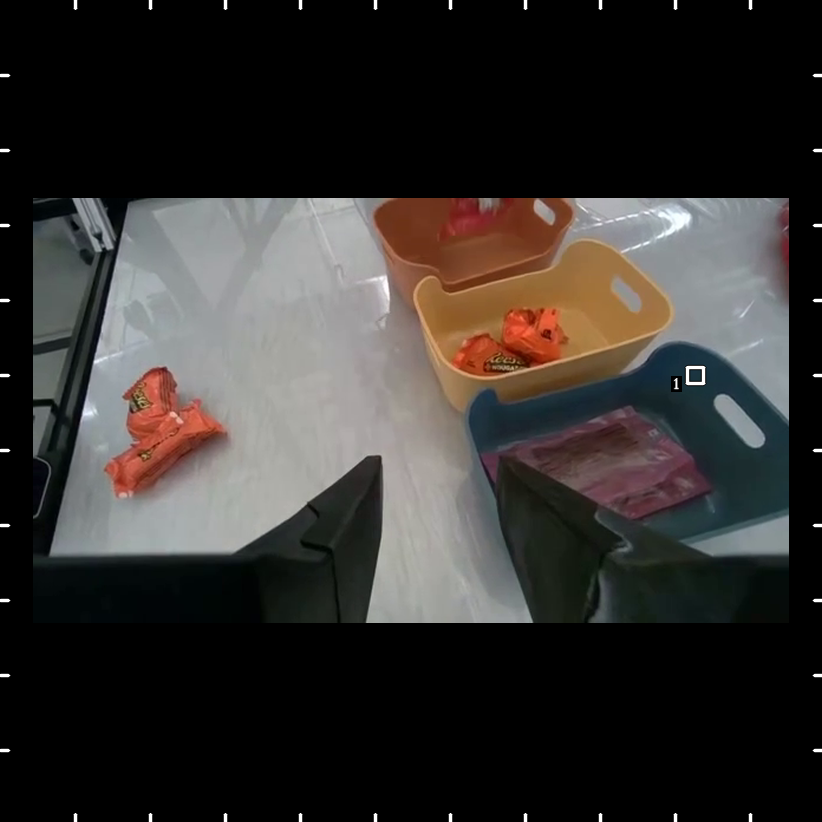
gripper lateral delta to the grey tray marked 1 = Right 6.2 in.
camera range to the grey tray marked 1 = 8.9 in.
